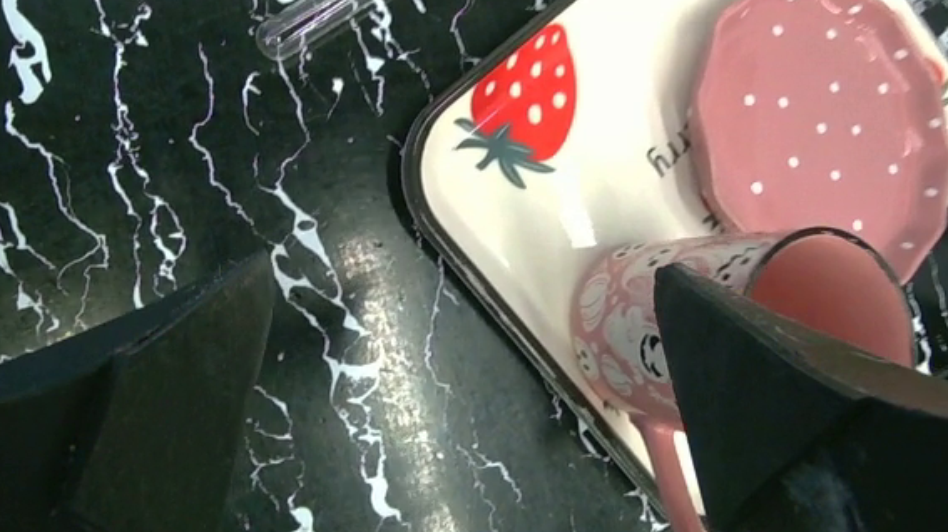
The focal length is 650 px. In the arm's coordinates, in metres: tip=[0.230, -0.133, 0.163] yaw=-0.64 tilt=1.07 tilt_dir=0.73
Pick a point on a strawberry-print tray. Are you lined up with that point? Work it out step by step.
Strawberry-print tray: at (549, 161)
Going straight down, the gripper lands at: (345, 284)
Error right in the picture ≈ 0.099 m
Error up in the picture ≈ 0.063 m
Picture right, in the arm's axes = (cos(yaw), sin(yaw)) = (cos(-0.64), sin(-0.64)) = (0.802, -0.597)
Picture up, in the arm's axes = (-sin(yaw), cos(yaw)) = (0.597, 0.802)
Move = error right · picture right + error up · picture up = 0.099 · (0.802, -0.597) + 0.063 · (0.597, 0.802) = (0.117, -0.009) m
Target = tip + move = (0.230, -0.133) + (0.117, -0.009) = (0.347, -0.142) m
Distance to move = √(0.117² + (-0.009)²) = 0.117 m
Lined up (within 0.02 m)? 0.117 ≥ 0.02, so no
